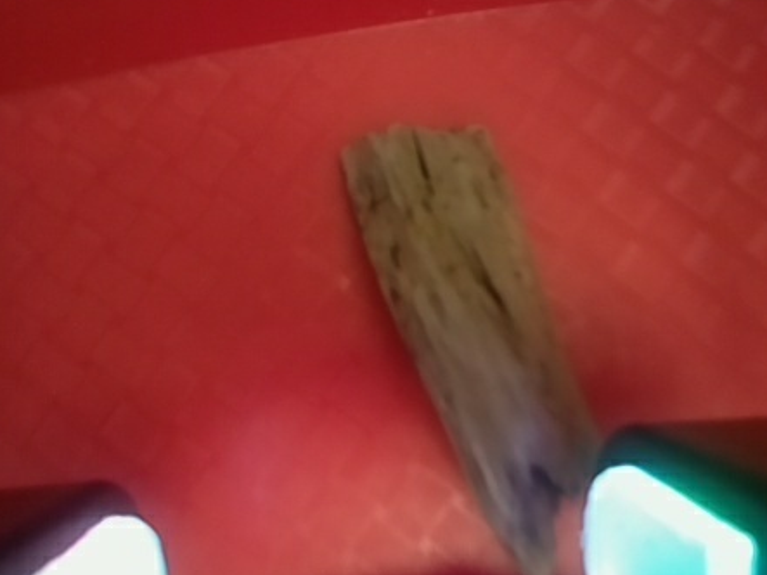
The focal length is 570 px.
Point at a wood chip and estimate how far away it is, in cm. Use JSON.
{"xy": [459, 317], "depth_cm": 7.5}
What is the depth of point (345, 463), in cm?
8.6
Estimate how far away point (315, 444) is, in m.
0.086
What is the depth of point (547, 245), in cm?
8.9
